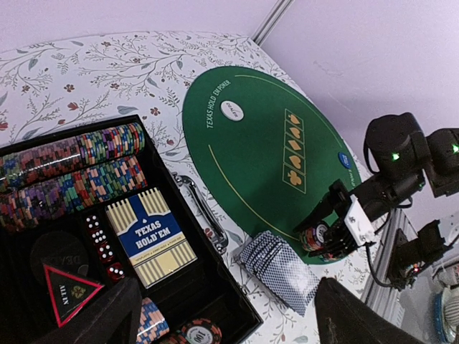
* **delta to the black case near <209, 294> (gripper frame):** Left by 20 millimeters, down by 141 millimeters, forward by 97 millimeters.
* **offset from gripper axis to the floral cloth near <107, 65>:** Left by 207 millimeters, up by 93 millimeters.
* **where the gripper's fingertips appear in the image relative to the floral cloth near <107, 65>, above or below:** Below.
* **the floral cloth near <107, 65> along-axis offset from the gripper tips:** 339 millimeters.
